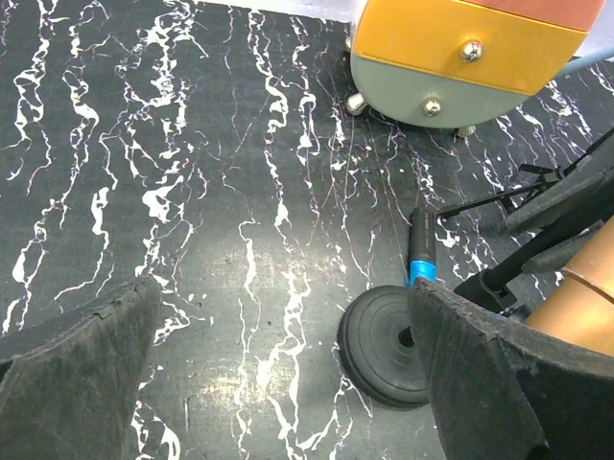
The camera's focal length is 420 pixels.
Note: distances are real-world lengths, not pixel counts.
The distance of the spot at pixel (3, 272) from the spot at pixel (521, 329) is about 15 inches.
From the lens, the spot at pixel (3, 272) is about 13 inches away.
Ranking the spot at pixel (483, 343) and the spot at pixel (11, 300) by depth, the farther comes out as the spot at pixel (11, 300).
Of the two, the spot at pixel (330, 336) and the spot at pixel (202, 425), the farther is the spot at pixel (330, 336).
